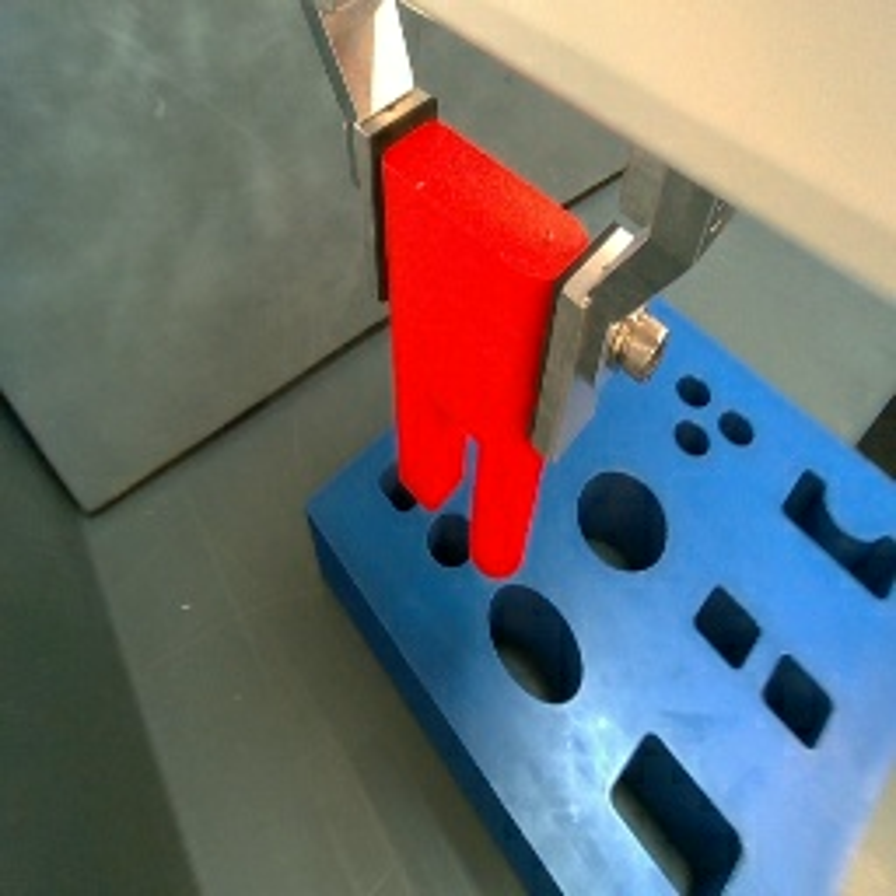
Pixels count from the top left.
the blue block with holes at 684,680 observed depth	0.230 metres
